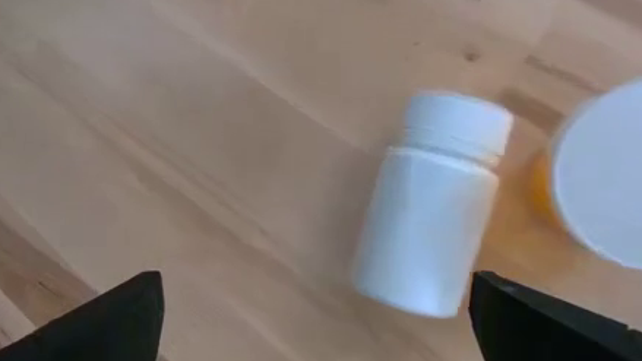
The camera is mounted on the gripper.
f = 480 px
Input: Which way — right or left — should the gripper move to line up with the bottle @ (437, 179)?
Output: right
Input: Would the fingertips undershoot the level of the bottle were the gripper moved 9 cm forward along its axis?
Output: No
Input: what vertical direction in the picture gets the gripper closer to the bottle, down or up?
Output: up
